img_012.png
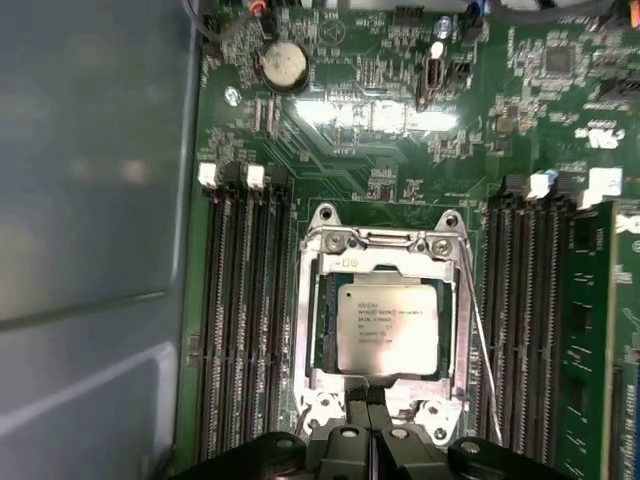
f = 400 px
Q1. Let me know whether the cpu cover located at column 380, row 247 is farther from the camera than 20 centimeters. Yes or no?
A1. no

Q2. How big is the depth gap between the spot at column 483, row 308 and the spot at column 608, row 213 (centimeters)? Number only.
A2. 2.9

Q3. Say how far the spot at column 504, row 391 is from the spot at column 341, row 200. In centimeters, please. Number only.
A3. 11.0

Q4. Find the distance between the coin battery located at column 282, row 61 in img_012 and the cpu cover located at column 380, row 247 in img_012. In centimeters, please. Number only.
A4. 9.3

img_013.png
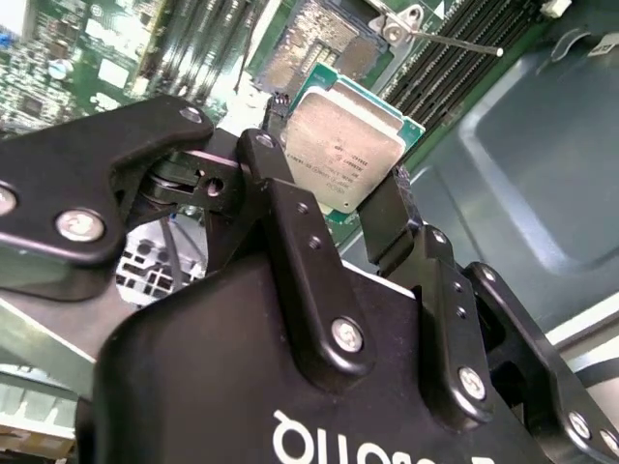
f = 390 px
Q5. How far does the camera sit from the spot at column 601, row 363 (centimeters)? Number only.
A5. 27.4

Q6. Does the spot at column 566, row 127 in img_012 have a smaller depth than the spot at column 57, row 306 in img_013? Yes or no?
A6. no

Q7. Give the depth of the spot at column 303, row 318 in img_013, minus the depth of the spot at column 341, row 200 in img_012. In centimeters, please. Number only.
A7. -11.1

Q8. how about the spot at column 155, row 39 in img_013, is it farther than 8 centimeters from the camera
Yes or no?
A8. yes

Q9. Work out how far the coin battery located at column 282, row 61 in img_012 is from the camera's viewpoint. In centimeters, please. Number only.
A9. 17.6

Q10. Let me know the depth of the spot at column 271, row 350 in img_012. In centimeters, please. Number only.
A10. 17.7

